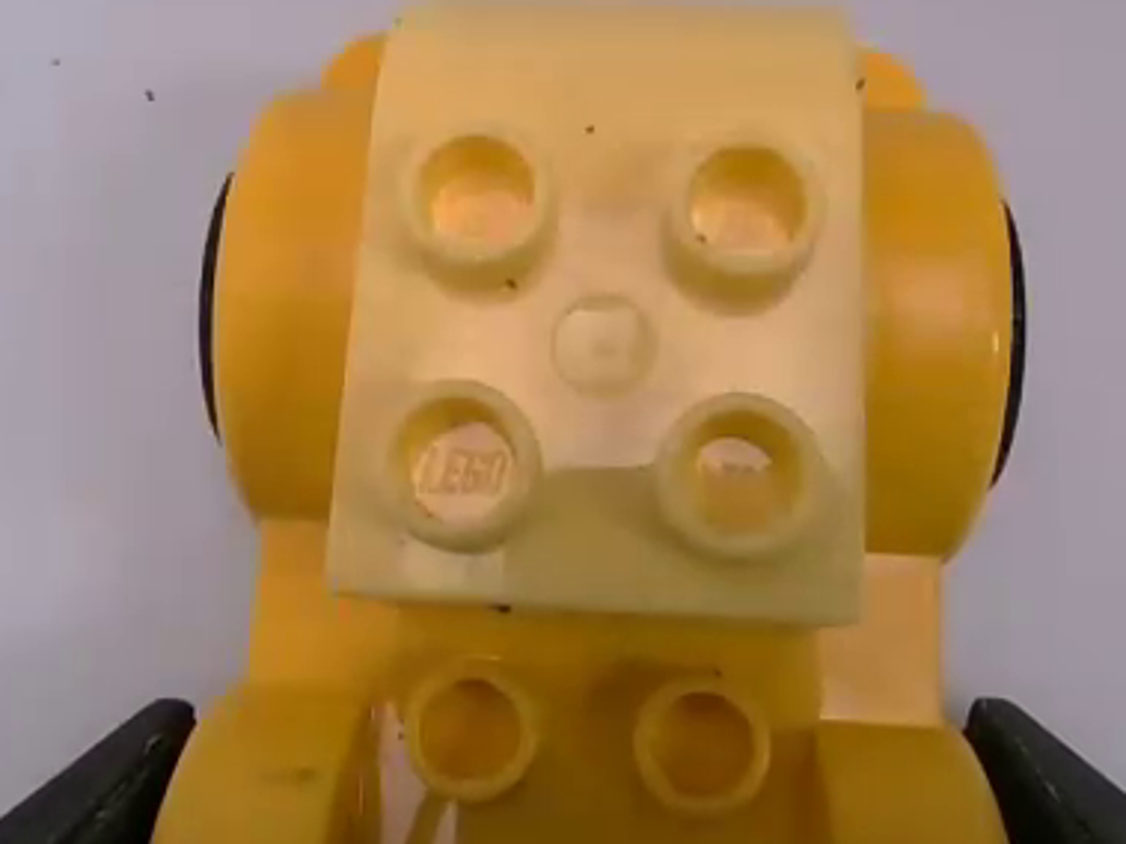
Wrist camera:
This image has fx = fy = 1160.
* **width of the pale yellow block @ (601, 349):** 3.1 cm
